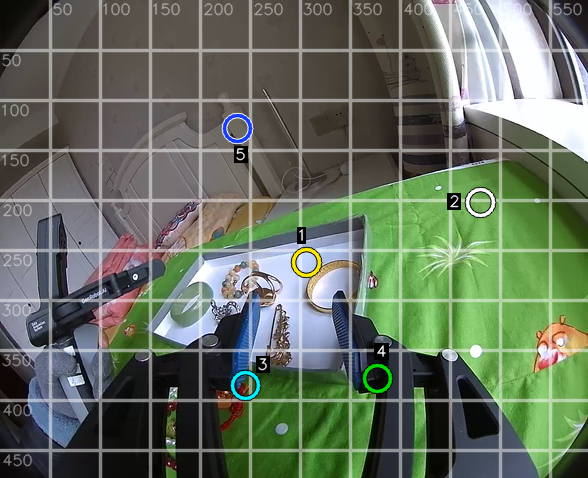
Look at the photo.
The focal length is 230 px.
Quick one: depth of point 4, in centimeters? 6.2
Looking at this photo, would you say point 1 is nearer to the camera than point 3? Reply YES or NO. NO.
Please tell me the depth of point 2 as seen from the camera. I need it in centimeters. 19.9
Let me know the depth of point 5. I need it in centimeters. 92.4
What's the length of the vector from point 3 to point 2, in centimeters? 31.8
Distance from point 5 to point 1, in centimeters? 90.0
